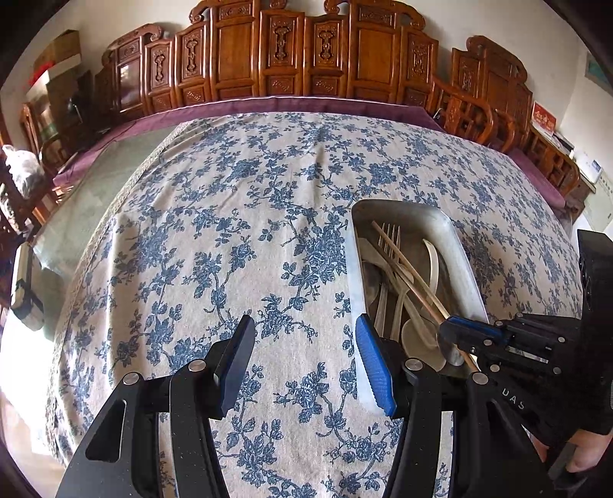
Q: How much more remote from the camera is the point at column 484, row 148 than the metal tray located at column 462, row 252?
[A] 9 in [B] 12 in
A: [B] 12 in
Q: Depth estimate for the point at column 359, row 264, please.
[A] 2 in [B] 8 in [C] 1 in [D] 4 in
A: [B] 8 in
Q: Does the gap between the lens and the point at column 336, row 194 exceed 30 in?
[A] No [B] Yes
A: [A] No
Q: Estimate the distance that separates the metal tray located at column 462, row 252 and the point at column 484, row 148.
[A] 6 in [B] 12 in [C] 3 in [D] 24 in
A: [D] 24 in
